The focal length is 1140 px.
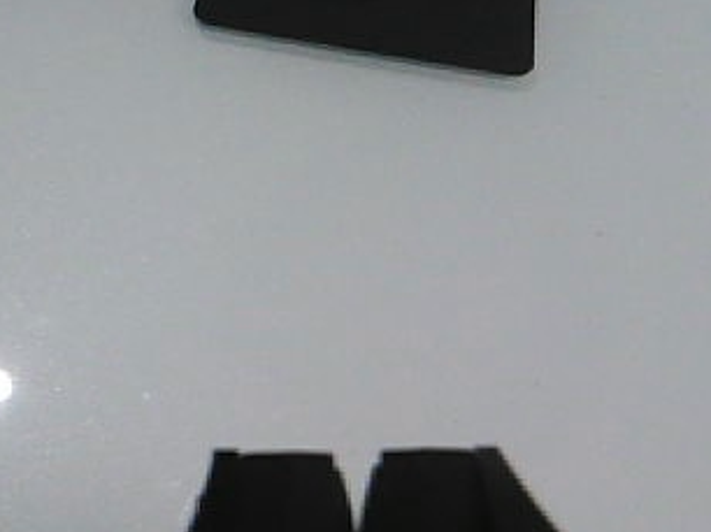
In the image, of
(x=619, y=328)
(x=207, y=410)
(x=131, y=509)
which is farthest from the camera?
(x=619, y=328)

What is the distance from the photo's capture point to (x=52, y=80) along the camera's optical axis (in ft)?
1.643

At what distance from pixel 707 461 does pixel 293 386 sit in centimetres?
15.2

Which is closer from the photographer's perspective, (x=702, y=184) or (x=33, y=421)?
(x=33, y=421)

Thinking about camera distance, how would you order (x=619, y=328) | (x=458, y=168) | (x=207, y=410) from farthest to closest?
(x=458, y=168)
(x=619, y=328)
(x=207, y=410)

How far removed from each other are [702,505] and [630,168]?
16.2 cm

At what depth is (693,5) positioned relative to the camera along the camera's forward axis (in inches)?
23.11

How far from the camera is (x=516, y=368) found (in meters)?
0.436

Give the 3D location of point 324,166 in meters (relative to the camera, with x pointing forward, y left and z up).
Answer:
(0.488, 0.013, 0.043)

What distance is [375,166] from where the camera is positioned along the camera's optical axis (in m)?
0.492

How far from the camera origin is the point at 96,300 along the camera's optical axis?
17.01 inches

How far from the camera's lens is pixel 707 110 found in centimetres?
53.9

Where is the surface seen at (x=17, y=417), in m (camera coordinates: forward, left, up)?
(0.399, 0.117, -0.052)

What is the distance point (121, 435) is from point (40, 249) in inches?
3.52

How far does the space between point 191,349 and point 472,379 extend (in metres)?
0.106

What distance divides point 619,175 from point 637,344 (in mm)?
91

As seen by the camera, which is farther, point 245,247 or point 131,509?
point 245,247

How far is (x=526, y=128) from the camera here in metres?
0.517

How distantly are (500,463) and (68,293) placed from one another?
0.342 m

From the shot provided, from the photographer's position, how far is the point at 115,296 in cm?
43.4

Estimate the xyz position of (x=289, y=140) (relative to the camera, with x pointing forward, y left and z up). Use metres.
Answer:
(0.496, 0.029, 0.055)

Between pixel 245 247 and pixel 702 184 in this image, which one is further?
pixel 702 184

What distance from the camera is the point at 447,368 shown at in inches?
17.02
